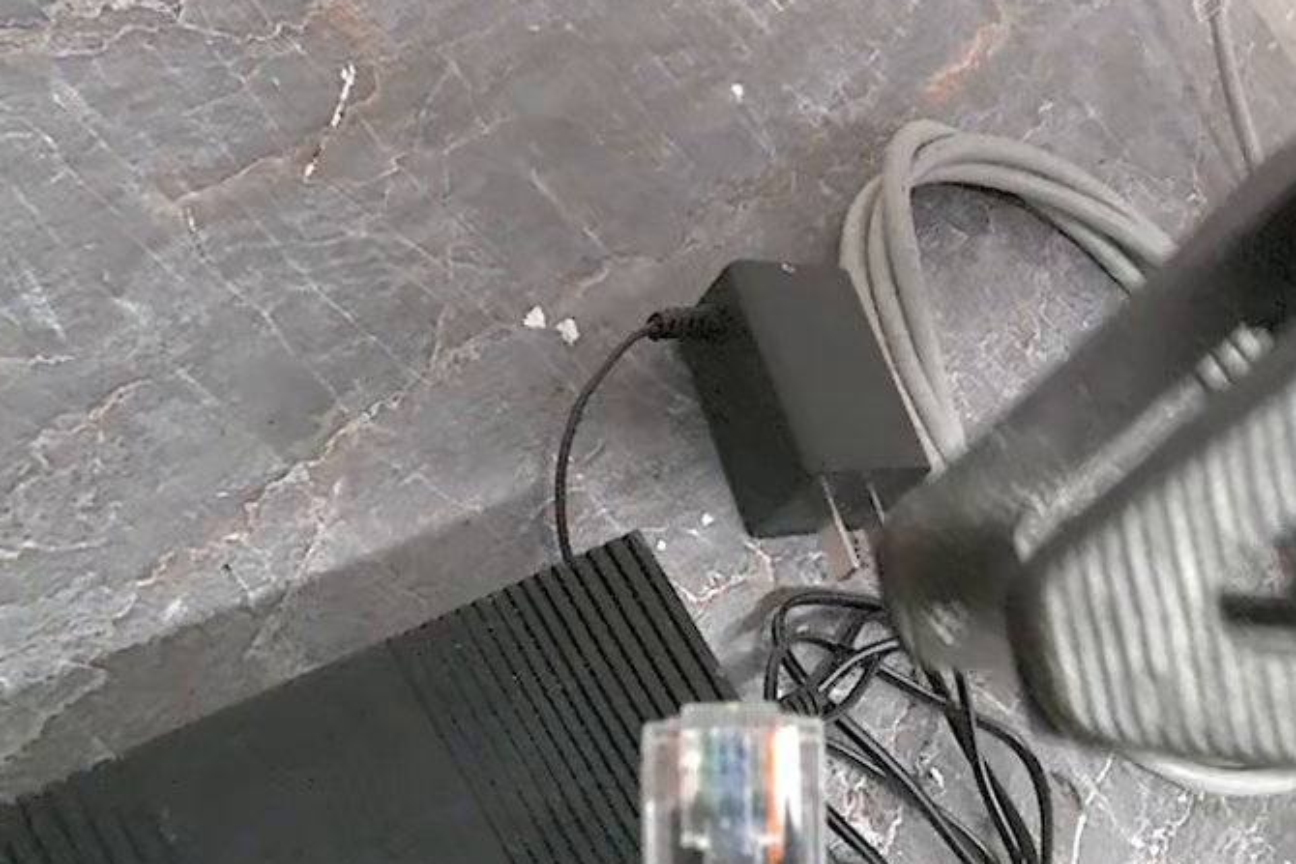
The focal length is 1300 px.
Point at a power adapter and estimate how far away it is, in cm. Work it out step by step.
Location: (819, 432)
Edge pixels: (713, 433), (887, 359)
Apparent span = √((887 - 713)² + (433 - 359)²) = 189 px
True span ≈ 4.0 cm
Depth = focal length × true span / apparent span = 1300 × 4.0 / 189 = 27.5 cm
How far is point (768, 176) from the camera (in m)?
0.331
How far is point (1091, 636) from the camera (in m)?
0.102
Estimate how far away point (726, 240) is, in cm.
31.2
